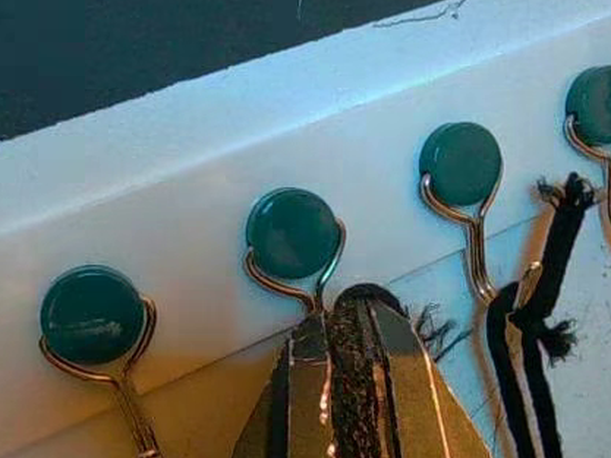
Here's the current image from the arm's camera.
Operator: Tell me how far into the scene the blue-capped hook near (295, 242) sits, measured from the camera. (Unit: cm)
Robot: 11.6 centimeters
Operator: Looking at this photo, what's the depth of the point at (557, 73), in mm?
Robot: 138 millimeters
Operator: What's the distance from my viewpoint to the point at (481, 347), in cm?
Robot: 13.9 centimeters
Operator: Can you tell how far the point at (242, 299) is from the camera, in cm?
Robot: 11.6 centimeters
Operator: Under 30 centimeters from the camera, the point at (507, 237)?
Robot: yes
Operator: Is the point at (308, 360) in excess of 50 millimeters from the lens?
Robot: yes
